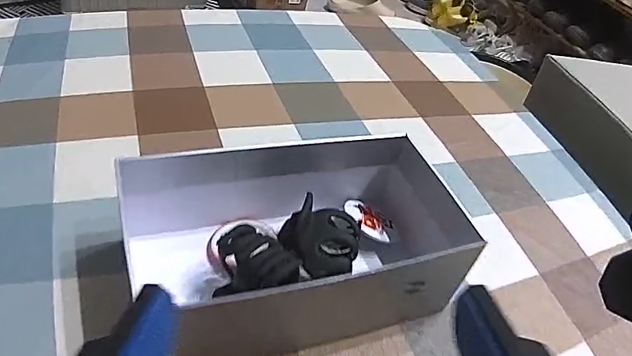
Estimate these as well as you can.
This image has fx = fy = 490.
Longest visible extent of the grey box seen at <173, 198>?
7.8 in
distance camera the grey box seen at <173, 198>
10.8 in
Looking at the grey box seen at <173, 198>, how wide is it?
4.5 in
